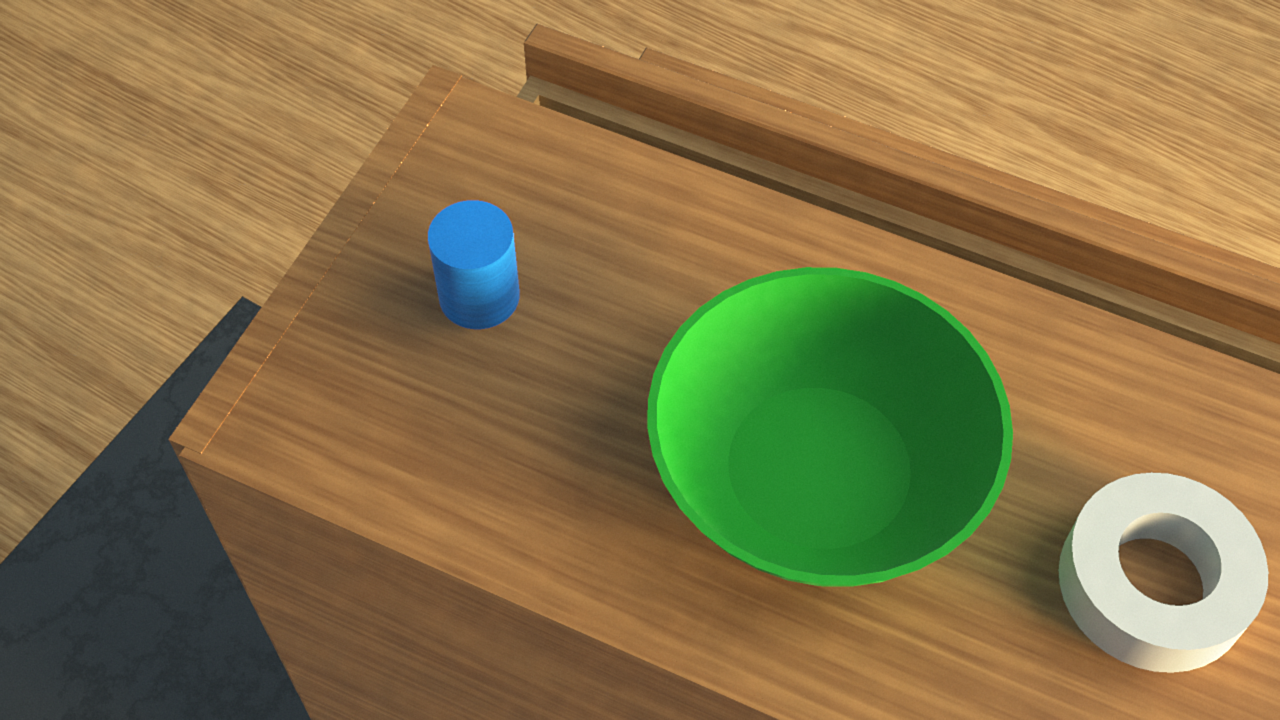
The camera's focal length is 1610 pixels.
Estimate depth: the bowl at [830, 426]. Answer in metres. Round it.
about 0.55 m

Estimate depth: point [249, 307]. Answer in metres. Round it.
about 1.33 m

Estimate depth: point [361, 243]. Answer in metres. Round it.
about 0.59 m

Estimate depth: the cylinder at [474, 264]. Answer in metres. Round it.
about 0.54 m

